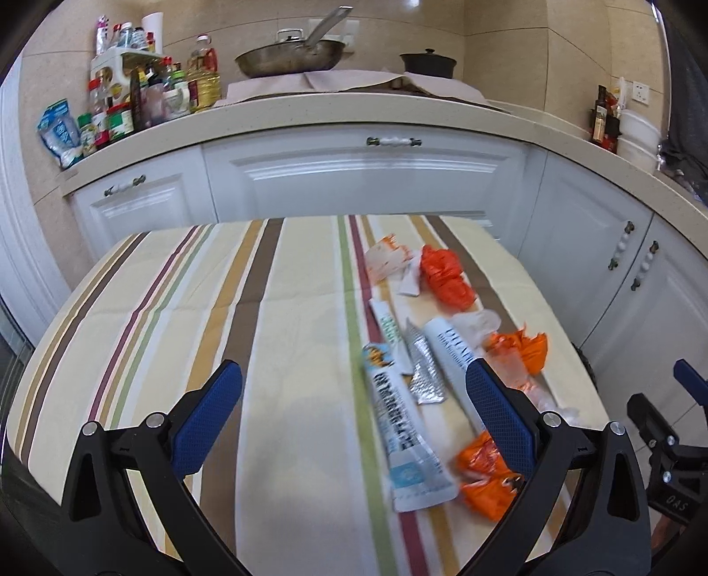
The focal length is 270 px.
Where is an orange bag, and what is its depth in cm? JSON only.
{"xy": [441, 269], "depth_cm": 28.5}
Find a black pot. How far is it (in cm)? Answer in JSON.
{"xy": [431, 64], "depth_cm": 60.2}
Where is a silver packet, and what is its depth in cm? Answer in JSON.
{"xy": [426, 387], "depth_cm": 21.5}
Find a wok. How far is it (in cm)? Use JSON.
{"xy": [293, 55], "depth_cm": 48.1}
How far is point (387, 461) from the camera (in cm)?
17.4
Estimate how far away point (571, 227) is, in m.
0.51
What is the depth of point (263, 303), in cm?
30.5
